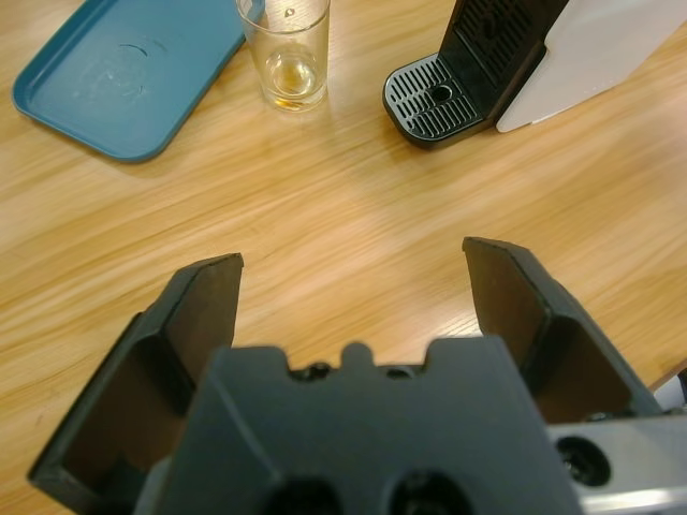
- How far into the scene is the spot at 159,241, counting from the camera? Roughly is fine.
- Roughly 28 cm.
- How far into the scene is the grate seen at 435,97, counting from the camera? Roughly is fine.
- Roughly 30 cm.
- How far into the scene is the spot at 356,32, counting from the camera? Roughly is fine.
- Roughly 34 cm.
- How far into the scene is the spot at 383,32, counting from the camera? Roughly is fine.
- Roughly 35 cm.
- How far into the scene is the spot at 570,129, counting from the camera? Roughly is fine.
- Roughly 33 cm.
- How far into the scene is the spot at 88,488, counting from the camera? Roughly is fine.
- Roughly 5 cm.
